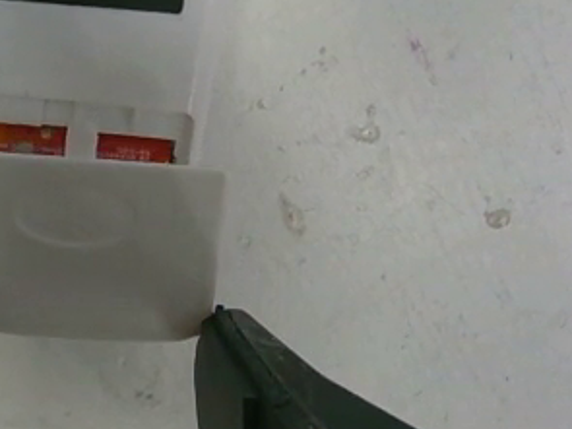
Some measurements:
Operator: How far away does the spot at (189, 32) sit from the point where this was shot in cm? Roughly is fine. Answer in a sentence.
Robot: From the lens, the spot at (189, 32) is about 14cm away.
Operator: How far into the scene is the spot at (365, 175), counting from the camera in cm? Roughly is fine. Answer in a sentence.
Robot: Relative to the camera, the spot at (365, 175) sits at a depth of 18cm.
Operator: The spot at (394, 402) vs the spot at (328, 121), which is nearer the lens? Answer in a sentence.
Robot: Of the spot at (394, 402) and the spot at (328, 121), the shallower in depth is the spot at (328, 121).
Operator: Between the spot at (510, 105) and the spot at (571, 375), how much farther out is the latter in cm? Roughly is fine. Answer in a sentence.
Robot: With the spot at (510, 105) set to zero depth, the spot at (571, 375) sits at 3cm.
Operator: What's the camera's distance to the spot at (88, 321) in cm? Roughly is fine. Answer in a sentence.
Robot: The picture puts the spot at (88, 321) at a depth of 14cm.
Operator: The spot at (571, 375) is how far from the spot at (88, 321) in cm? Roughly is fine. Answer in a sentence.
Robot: The vector from the spot at (88, 321) to the spot at (571, 375) has a length of 13cm.
